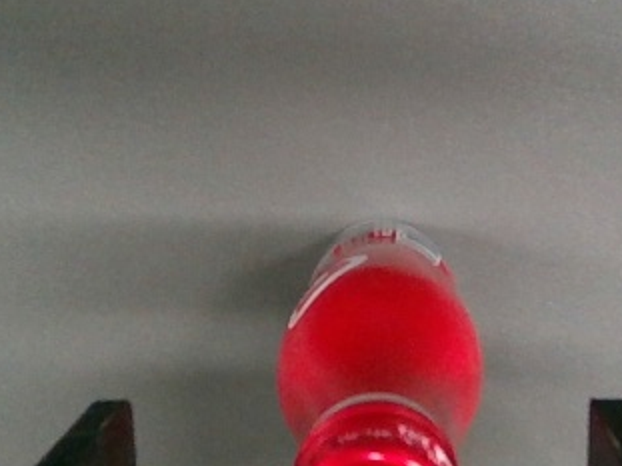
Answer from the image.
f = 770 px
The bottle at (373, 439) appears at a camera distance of 12.0 cm.
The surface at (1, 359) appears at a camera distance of 31.0 cm.
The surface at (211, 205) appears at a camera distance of 29.7 cm.
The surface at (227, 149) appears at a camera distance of 29.4 cm.
